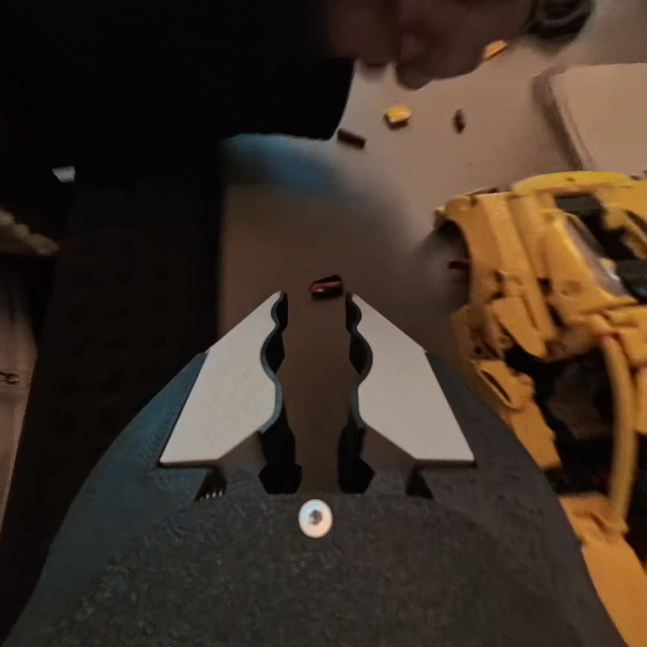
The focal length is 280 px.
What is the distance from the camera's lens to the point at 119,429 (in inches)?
5.67

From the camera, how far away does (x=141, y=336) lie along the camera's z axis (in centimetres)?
16.0

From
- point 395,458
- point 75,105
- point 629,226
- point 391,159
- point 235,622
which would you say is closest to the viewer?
point 235,622

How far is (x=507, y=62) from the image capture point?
262mm

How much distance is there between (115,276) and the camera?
0.171m

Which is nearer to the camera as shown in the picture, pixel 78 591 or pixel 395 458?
pixel 78 591

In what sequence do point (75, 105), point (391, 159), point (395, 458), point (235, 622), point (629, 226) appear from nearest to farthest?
point (235, 622) → point (395, 458) → point (629, 226) → point (75, 105) → point (391, 159)

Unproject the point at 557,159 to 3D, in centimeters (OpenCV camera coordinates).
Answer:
(18.7, -13.1, 22.7)

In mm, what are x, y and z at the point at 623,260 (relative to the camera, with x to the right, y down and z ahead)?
(154, -33, 146)

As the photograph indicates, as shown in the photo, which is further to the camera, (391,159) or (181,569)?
(391,159)

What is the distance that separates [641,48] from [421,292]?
33.7 centimetres

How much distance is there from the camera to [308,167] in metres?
0.224

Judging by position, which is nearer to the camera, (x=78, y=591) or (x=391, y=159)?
(x=78, y=591)

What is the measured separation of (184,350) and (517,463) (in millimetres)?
157

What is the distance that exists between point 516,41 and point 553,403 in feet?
1.111

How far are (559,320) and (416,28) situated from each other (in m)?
0.154

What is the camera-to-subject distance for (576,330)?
124 millimetres

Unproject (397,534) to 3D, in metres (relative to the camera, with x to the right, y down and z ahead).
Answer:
(0.013, 0.036, 0.047)

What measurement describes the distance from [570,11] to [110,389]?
0.477 meters

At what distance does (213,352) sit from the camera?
0.094 metres

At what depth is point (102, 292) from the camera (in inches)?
6.58

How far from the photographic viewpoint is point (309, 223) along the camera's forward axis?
20.9cm

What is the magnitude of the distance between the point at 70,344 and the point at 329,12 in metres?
0.229
